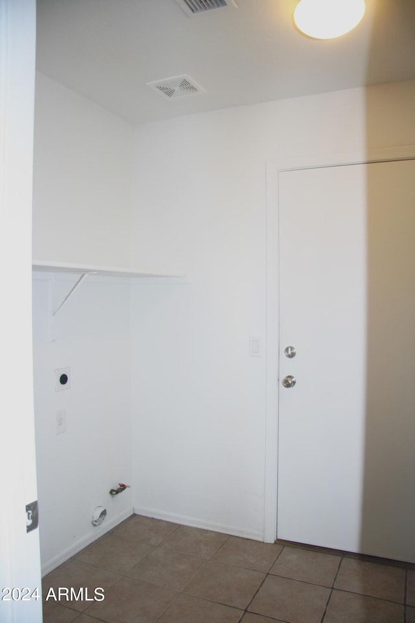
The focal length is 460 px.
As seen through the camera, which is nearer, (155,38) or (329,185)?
(155,38)

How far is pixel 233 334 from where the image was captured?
2764 mm

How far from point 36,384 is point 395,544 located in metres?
2.07

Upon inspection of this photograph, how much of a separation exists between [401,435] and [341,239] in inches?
43.1

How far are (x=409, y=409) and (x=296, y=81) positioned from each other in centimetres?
181

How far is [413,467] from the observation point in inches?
94.3

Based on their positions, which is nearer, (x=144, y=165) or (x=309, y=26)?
(x=309, y=26)

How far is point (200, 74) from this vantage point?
2.28 meters

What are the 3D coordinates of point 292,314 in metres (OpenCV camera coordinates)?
(0.49, 0.02, 2.62)

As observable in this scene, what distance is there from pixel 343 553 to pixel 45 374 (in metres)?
1.90

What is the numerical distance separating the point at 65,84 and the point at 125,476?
2.36 metres

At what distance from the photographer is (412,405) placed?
7.86ft

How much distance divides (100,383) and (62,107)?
1.57m

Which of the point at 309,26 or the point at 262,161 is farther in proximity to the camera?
the point at 262,161

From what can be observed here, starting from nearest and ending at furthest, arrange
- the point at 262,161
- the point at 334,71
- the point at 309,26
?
the point at 309,26 → the point at 334,71 → the point at 262,161

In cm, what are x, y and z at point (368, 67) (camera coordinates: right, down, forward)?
(78, -118, 221)

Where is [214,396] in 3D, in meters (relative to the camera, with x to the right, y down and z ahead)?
(0.05, 0.52, 2.82)

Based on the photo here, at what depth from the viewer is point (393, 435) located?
7.97 feet

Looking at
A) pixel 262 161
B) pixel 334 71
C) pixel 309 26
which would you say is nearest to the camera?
pixel 309 26

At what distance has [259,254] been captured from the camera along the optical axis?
2.69m

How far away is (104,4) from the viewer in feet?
5.61

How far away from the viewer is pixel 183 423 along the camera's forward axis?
9.55 feet

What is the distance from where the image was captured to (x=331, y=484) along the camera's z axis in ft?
8.40
